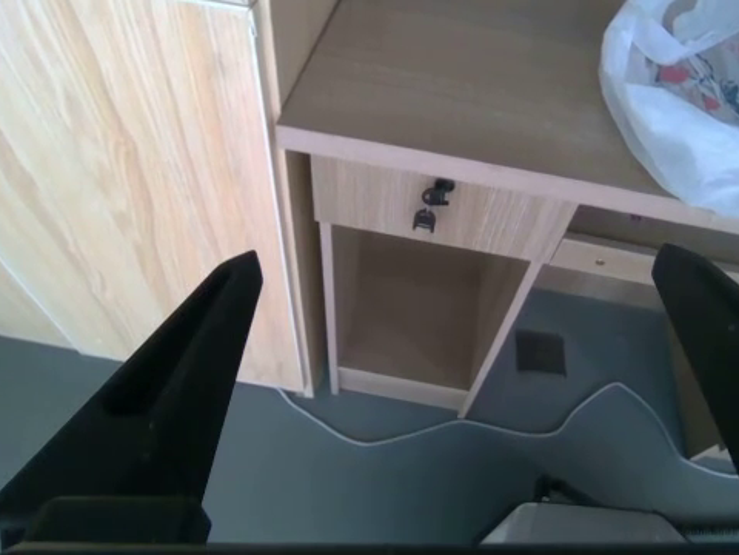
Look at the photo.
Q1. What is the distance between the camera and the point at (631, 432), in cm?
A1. 105.2 cm.

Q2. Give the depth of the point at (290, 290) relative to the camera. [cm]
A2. 73.9 cm.

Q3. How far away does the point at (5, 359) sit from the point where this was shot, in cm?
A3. 104.4 cm.

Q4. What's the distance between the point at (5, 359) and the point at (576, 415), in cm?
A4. 115.8 cm.

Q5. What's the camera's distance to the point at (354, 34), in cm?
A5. 62.7 cm.

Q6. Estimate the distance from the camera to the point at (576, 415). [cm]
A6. 106.9 cm.

